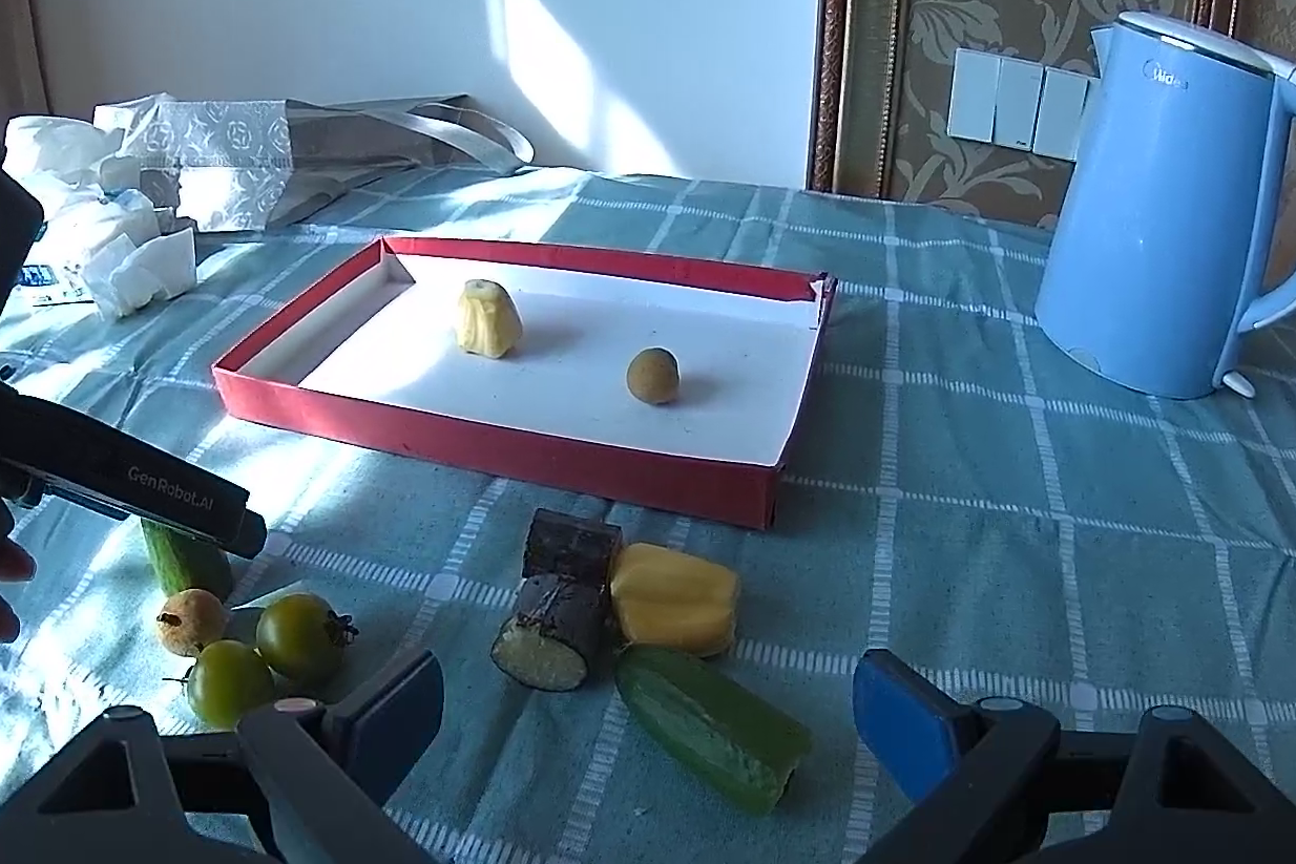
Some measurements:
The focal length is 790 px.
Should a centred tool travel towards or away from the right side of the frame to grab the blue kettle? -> towards
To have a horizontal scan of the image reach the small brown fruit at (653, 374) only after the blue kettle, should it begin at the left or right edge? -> right
